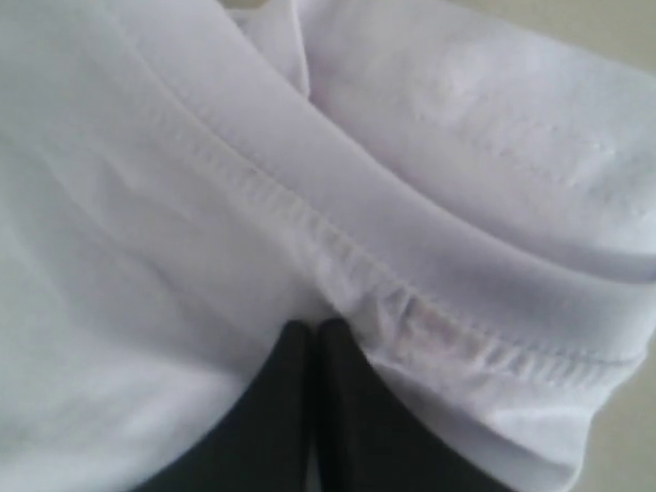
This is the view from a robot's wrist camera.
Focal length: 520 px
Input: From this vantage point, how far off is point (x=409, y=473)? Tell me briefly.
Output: The estimated depth of point (x=409, y=473) from the camera is 66 mm.
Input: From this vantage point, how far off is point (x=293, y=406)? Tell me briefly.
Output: The estimated depth of point (x=293, y=406) from the camera is 83 mm.
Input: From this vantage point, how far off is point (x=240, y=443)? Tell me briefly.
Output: The estimated depth of point (x=240, y=443) from the camera is 72 mm.
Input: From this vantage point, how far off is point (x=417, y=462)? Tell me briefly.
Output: The estimated depth of point (x=417, y=462) from the camera is 69 mm.
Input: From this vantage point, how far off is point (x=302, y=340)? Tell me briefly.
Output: The estimated depth of point (x=302, y=340) from the camera is 105 mm.
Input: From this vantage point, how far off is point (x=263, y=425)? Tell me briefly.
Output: The estimated depth of point (x=263, y=425) from the camera is 77 mm.
